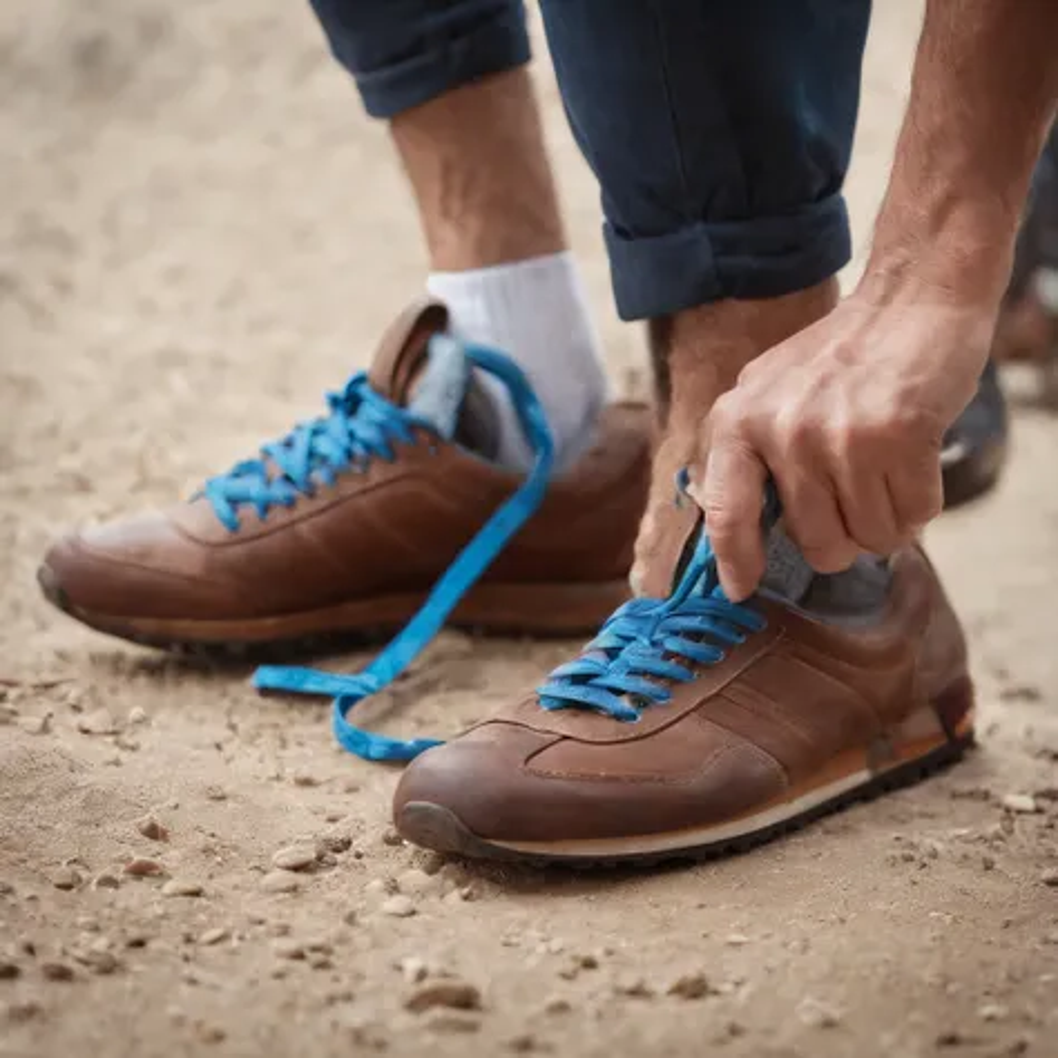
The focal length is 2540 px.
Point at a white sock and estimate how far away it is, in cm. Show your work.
Position in the image: (534, 344)
Opposite edges: (498, 266), (581, 454)
Span in the image = √((581 - 498)² + (454 - 266)²) = 206 px
Physical span ≈ 10.1 cm
Depth = focal length × physical span / span in the image = 2540 × 10.1 / 206 = 124.5 cm
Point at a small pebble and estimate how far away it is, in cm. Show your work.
Position in the image: (445, 996)
Opposite edges: (405, 1001), (481, 994)
Span in the image = √((481 - 405)² + (1001 - 994)²) = 76 px
Physical span ≈ 2.8 cm
Depth = focal length × physical span / span in the image = 2540 × 2.8 / 76 = 93.6 cm
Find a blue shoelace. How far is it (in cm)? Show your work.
Position in the image: (358, 445)
Opposite edges: (335, 735), (465, 347)
Span in the image = √((465 - 335)² + (735 - 347)²) = 409 px
Physical span ≈ 19.8 cm
Depth = focal length × physical span / span in the image = 2540 × 19.8 / 409 = 123.0 cm
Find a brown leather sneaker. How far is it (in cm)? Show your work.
Position in the image: (367, 523)
Opposite edges: (41, 581), (648, 474)
Span in the image = √((648 - 41)² + (581 - 474)²) = 616 px
Physical span ≈ 30.0 cm
Depth = focal length × physical span / span in the image = 2540 × 30.0 / 616 = 123.7 cm
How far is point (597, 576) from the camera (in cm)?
126.8
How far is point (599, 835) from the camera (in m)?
1.014
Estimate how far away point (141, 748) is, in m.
1.143
